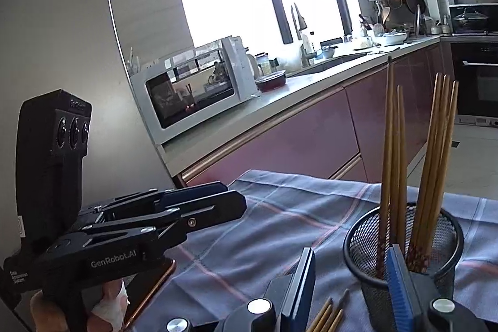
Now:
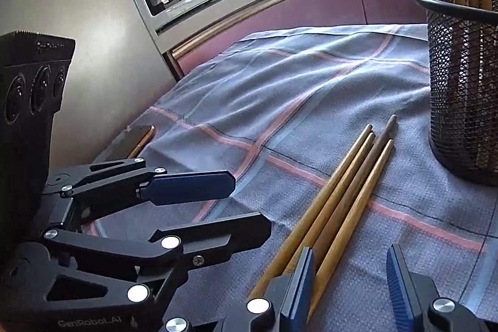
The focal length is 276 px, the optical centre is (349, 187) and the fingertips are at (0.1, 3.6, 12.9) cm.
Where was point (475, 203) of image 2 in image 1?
out of view
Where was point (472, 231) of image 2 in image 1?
out of view
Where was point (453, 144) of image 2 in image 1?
[379, 314]
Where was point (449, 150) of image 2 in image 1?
[376, 318]
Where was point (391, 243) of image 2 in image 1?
out of view
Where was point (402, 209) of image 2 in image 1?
out of view
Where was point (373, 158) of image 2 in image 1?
[329, 323]
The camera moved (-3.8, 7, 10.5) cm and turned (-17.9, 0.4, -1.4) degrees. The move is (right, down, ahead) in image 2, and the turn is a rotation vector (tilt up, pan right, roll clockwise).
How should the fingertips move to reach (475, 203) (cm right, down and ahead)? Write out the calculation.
Same point in image 1: out of view, so can't triangulate
Estimated depth: about 13.7 cm
Right of the camera: about 6.8 cm
Down from the camera: about 0.8 cm
From the fingertips = (right, down, depth) - fingertips = (6.8, 0.8, 13.7) - (0.1, 3.6, 12.9) = (6.7, -2.8, 0.8) cm
Between the fingers? no
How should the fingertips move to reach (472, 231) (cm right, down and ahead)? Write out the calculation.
Same point in image 1: out of view, so can't triangulate
Estimated depth: about 12.8 cm
Right of the camera: about 6.2 cm
Down from the camera: about 2.2 cm
From the fingertips = (right, down, depth) - fingertips = (6.2, 2.2, 12.8) - (0.1, 3.6, 12.9) = (6.1, -1.4, -0.1) cm
Between the fingers? no
